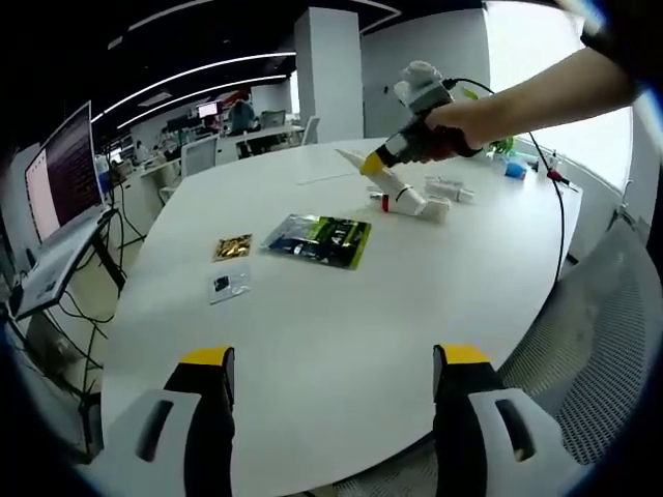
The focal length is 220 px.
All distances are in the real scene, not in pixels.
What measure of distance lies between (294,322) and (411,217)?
287mm

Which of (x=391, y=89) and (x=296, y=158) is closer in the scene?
(x=296, y=158)

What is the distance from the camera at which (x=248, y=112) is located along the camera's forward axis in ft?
11.548

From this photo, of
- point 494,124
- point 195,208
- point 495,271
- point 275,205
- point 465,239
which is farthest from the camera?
point 195,208

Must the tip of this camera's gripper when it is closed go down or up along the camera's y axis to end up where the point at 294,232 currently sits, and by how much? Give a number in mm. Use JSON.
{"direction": "up", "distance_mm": 78}

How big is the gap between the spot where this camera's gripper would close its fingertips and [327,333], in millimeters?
97

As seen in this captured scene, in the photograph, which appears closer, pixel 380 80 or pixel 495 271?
pixel 495 271

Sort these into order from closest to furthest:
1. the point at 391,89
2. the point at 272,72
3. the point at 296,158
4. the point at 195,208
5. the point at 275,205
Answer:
1. the point at 275,205
2. the point at 195,208
3. the point at 296,158
4. the point at 391,89
5. the point at 272,72

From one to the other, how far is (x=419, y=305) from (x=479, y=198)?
417 mm

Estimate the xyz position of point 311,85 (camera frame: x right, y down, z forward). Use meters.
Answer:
(-0.330, -2.175, 2.316)

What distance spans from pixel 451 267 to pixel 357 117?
3.152 metres

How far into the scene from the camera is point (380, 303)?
242 millimetres

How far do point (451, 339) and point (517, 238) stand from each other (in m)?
0.297

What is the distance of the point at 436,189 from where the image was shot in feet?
1.527

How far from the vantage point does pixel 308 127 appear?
172.7 centimetres

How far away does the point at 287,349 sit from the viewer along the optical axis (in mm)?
200

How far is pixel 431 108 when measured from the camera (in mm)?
224

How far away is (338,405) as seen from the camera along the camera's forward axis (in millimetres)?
152

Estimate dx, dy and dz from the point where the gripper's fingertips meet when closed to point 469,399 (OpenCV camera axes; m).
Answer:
(0.052, 0.005, -0.069)

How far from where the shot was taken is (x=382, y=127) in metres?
3.189

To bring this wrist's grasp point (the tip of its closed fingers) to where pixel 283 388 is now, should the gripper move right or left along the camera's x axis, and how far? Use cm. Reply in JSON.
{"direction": "left", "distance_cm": 4.5}

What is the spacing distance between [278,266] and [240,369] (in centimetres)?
15.6

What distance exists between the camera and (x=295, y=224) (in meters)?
0.387

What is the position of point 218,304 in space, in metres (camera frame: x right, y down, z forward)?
(-0.152, 0.072, 0.247)

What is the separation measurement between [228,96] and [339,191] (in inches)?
238.07

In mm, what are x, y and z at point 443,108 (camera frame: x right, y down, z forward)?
(135, -176, 209)

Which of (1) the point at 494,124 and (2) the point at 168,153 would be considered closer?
(1) the point at 494,124
